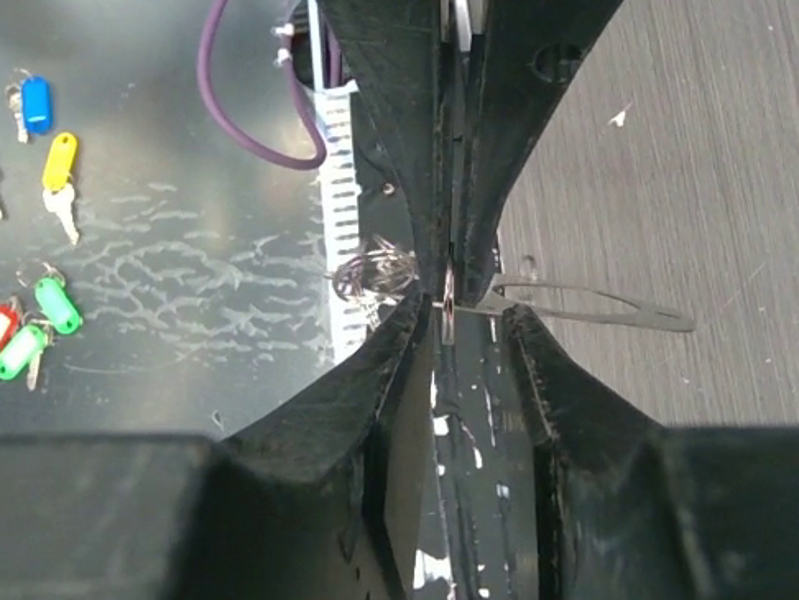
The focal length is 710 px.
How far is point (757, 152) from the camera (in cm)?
50.1
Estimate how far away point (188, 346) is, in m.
0.536
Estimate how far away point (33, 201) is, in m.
0.574
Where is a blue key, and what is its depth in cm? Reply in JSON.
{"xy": [33, 87], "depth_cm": 58.5}
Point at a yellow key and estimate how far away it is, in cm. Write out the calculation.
Pixel: (58, 166)
Edges: (52, 191), (67, 132)
Size in pixels = sqrt((67 - 52)^2 + (191 - 132)^2) = 61 px
Actual size ≈ 4.9 cm
Depth = focal length * actual size / size in pixels = 710 * 4.9 / 61 = 57.0 cm
